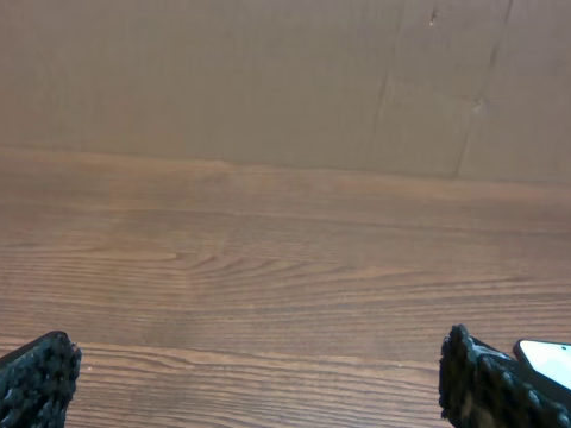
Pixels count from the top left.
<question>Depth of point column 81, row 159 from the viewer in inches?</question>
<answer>~22.7 inches.</answer>
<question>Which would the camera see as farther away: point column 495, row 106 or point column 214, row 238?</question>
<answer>Point column 495, row 106.</answer>
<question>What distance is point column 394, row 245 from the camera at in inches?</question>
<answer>~17.7 inches.</answer>
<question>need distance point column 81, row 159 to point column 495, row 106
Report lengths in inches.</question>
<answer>~24.9 inches.</answer>
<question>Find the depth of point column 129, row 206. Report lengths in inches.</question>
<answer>~18.5 inches.</answer>
